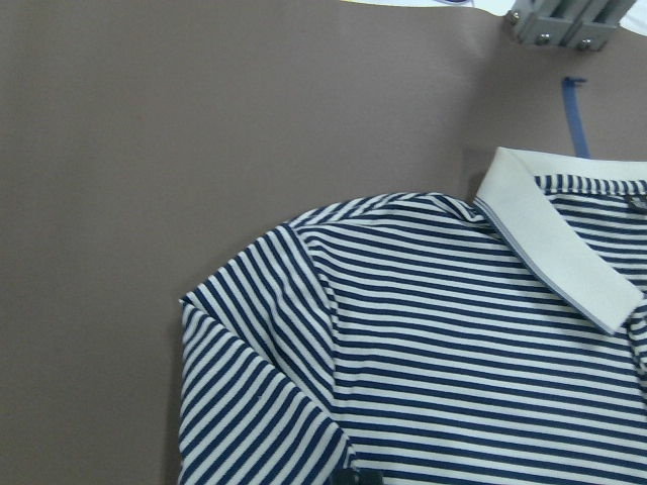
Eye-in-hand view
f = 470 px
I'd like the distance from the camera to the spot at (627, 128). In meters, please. Looks like 0.37 meters.
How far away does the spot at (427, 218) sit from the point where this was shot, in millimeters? Approximately 313 millimeters.
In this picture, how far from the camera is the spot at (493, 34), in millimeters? 389 millimeters.
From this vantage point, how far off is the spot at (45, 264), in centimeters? About 28 centimeters from the camera.
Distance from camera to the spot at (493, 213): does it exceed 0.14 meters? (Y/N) Y
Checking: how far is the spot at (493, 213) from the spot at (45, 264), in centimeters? roughly 28 centimeters
